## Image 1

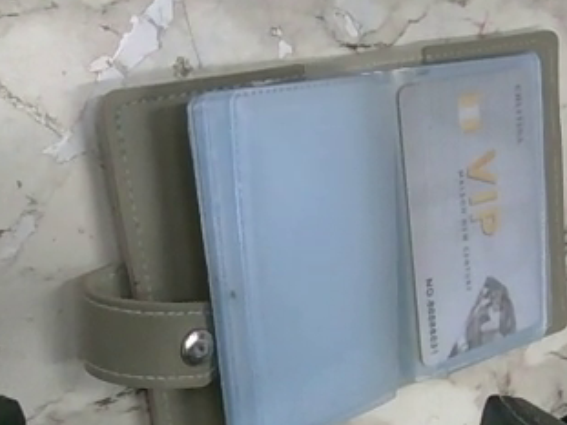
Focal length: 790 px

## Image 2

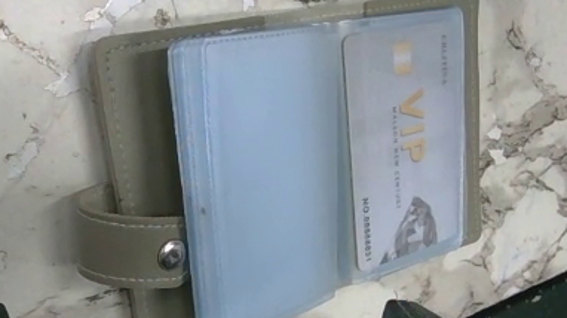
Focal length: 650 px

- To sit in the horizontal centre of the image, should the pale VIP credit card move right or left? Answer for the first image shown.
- left
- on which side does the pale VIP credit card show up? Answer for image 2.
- right
